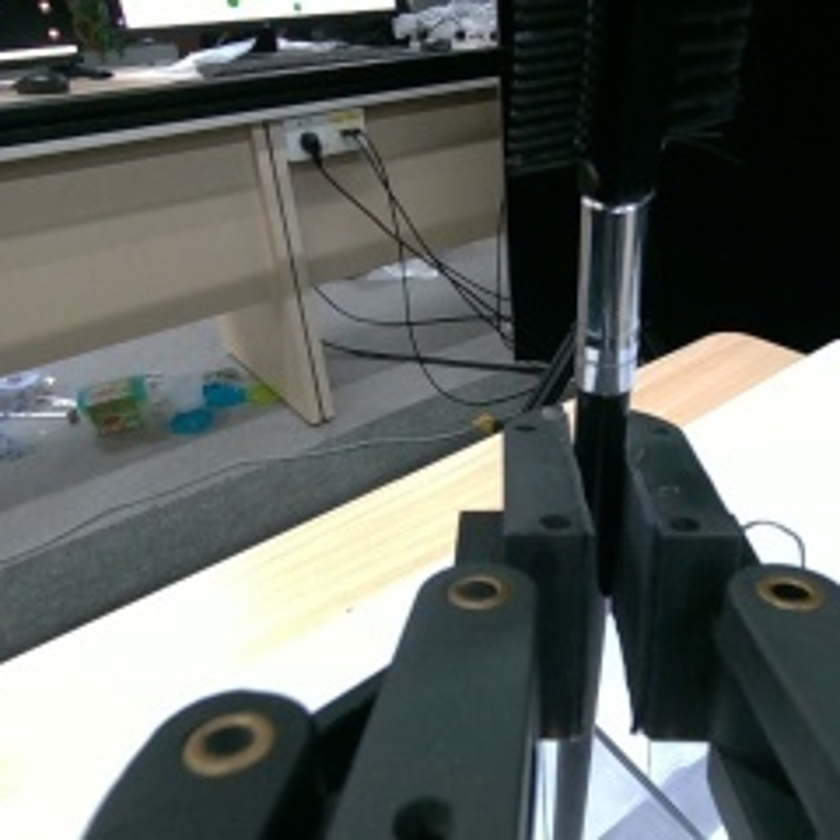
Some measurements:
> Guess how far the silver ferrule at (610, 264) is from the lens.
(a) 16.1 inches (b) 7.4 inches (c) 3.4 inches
(c) 3.4 inches
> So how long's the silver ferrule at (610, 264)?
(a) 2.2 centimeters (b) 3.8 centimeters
(a) 2.2 centimeters
